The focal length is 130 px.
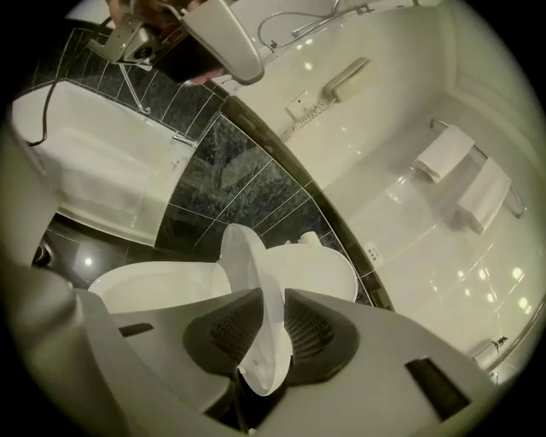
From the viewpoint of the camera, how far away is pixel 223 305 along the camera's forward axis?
69 millimetres

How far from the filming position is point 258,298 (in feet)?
0.323

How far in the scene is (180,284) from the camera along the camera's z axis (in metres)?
0.365

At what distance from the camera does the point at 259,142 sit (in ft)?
1.272

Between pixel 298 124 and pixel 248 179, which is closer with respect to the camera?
pixel 298 124

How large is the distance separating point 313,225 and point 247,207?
13.55 inches

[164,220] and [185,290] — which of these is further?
[164,220]

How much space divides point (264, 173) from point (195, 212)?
14.34 inches

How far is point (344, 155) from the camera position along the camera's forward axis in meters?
0.518

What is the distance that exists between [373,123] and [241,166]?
0.606 m

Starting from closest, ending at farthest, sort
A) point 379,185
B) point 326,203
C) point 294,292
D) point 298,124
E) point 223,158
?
point 294,292, point 298,124, point 223,158, point 379,185, point 326,203

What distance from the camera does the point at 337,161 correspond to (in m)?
0.538

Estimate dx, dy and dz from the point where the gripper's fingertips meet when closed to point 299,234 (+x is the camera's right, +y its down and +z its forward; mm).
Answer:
(142, 16, 576)

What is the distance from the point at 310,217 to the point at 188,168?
59.0 centimetres

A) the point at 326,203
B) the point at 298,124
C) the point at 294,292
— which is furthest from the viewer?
the point at 326,203

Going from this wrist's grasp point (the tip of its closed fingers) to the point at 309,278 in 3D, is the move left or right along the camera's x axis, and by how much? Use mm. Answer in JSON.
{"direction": "right", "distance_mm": 115}

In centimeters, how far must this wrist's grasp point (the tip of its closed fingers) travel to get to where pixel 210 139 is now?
42.6

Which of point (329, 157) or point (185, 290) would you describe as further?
point (329, 157)

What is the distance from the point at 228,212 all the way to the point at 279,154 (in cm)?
35.8

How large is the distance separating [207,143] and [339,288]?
1.919 feet

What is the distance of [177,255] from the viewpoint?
0.735 meters

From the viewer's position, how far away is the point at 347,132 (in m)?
0.425

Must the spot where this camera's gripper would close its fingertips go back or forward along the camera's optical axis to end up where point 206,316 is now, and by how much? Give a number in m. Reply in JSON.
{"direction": "back", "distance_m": 0.053}

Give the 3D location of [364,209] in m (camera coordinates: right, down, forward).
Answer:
(0.398, -0.053, 0.495)

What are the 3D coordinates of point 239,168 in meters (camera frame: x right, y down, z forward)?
(-0.128, -0.196, 0.446)

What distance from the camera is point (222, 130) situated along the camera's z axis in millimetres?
323

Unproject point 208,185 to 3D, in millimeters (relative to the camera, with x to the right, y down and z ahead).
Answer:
(-256, -140, 460)
